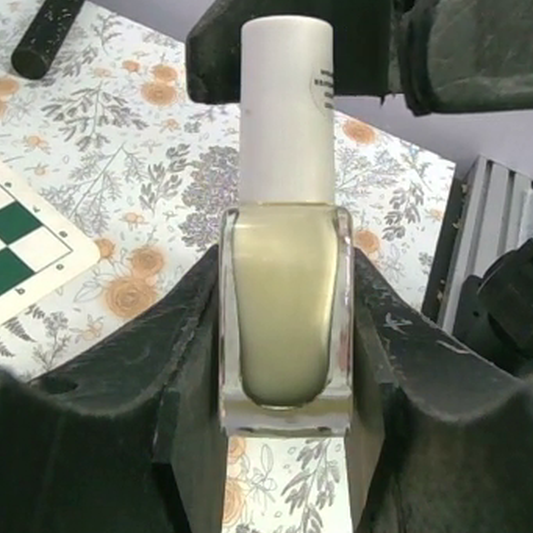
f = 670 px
The camera sees the small bottle seen at (286, 247) at a depth of 99 millimetres.
The estimate for the length of the small bottle seen at (286, 247) is 66 millimetres.
The true length of the white cap seen at (286, 82), not its pixel size, is 30 millimetres.
A grasp on the small bottle seen at (286, 247) requires a jaw opening of about 20 millimetres.
Width-wise, the white cap seen at (286, 82) comes in at 15 millimetres.
